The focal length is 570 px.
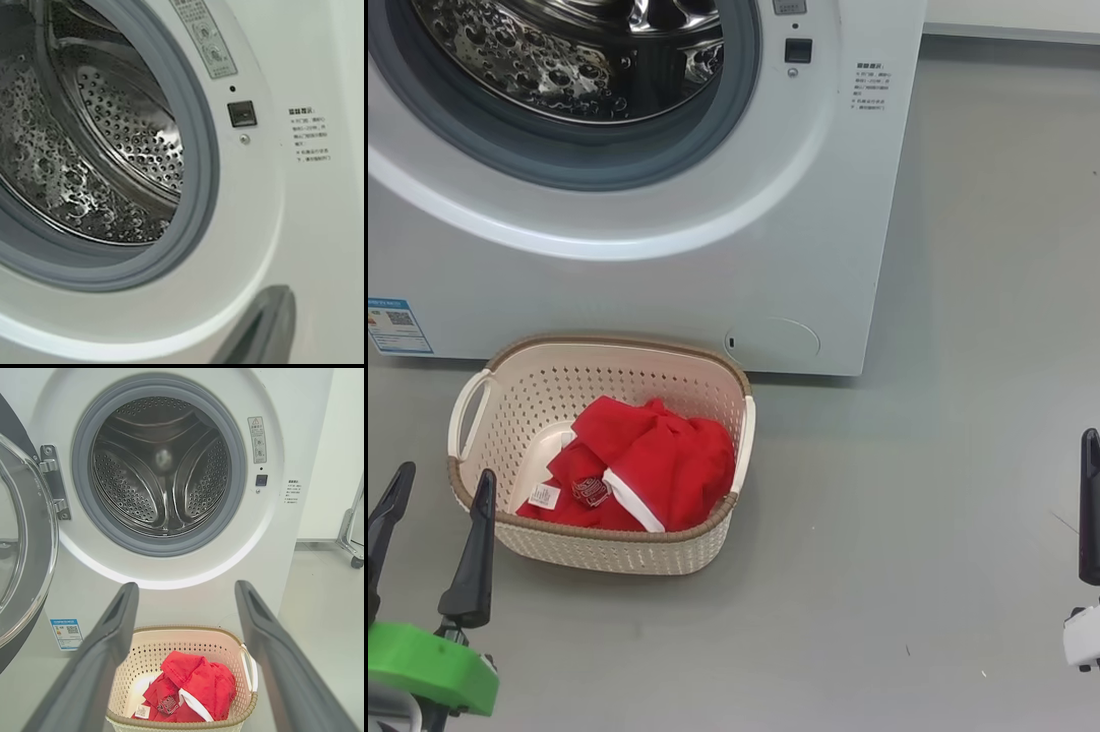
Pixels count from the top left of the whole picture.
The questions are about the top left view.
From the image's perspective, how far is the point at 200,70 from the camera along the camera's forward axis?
19.49 inches

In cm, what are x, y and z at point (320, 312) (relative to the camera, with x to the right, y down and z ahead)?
(11.8, 11.6, 50.6)

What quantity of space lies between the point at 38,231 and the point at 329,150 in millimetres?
364

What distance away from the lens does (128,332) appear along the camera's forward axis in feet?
2.05

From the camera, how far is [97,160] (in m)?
0.71

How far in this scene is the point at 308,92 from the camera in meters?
0.45

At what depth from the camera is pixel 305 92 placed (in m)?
0.45

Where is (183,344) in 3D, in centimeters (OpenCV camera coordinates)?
(-0.5, 16.2, 58.5)

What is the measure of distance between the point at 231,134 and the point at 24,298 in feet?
1.01

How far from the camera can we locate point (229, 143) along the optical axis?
505 mm

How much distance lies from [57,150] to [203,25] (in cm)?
28.1

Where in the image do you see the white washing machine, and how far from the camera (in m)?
(338, 183), 0.456 m

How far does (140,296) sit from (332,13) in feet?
1.09

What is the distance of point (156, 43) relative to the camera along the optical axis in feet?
1.65

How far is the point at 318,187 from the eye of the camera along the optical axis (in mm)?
465
